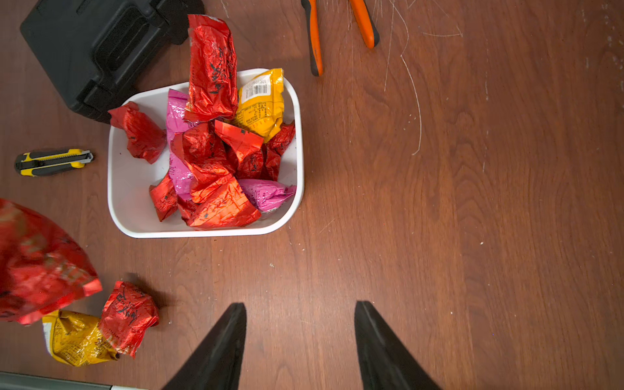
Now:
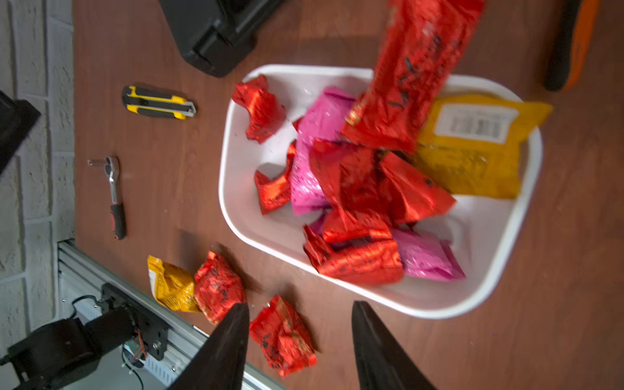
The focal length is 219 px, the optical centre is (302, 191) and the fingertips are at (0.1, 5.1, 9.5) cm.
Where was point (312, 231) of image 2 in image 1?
[184, 199]
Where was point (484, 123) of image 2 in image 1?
[258, 87]
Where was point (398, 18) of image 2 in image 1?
[194, 41]
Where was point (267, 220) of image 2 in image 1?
[165, 224]
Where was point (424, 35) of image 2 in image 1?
[214, 49]
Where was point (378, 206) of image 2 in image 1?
[223, 162]
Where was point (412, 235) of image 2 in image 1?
[256, 179]
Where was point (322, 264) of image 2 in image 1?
[191, 218]
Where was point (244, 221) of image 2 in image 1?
[139, 226]
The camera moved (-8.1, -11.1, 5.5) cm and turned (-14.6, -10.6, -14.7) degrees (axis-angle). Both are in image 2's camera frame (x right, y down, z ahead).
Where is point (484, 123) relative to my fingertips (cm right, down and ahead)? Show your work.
Same point in image 1: (258, 87)
Lens distortion: small
Without the rotation = (258, 87) rotated by (14.6, 10.6, 14.7) degrees = (335, 5)
Parallax in x = 335 − 484 = -149 px
Pixels from centre = 335 − 302 = 33 px
Depth = (focal length × move right − pixels from centre × move ahead) ÷ parallax = (219 × (-8.1) − 33 × 5.5) ÷ (-149) = (-1773.9 − 181.5) ÷ (-149) = -1955.4 ÷ (-149) = 13.1 cm
Right of the camera ≈ 11.0 cm
Down from the camera ≈ -3.8 cm
Offset = (right, down, depth) − fingertips = (11.0, -3.8, 13.1) − (0.1, 5.1, 9.5) = (10.9, -8.9, 3.6) cm
If I closed now, would that point be between the fingertips? no
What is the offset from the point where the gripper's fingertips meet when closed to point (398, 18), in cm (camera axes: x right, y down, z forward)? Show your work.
Same point in image 1: (194, 41)
Lens distortion: small
Without the rotation = (194, 41) rotated by (14.6, 10.6, 14.7) degrees = (275, -70)
Parallax in x = 275 − 398 = -123 px
Pixels from centre = 275 − 302 = -27 px
Depth = (focal length × move right − pixels from centre × move ahead) ÷ parallax = (219 × (-8.1) − (-27) × 5.5) ÷ (-123) = (-1773.9 − (-148.5)) ÷ (-123) = -1625.4 ÷ (-123) = 13.2 cm
Right of the camera ≈ 5.8 cm
Down from the camera ≈ -9.8 cm
Offset = (right, down, depth) − fingertips = (5.8, -9.8, 13.2) − (0.1, 5.1, 9.5) = (5.7, -14.9, 3.7) cm
If I closed now, would that point be between the fingertips? no
